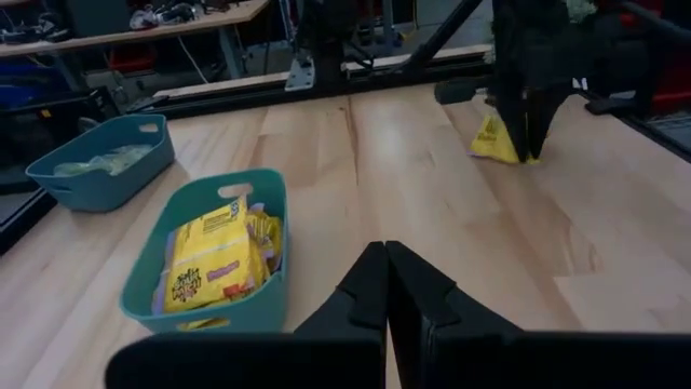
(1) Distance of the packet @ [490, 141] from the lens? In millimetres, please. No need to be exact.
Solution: 399
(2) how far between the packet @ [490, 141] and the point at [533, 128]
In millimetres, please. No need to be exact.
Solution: 48
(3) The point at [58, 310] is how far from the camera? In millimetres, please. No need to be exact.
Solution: 300
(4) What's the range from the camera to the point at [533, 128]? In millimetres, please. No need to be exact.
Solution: 363
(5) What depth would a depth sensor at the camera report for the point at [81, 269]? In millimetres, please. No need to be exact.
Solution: 338
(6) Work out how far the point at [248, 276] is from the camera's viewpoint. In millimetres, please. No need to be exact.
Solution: 237
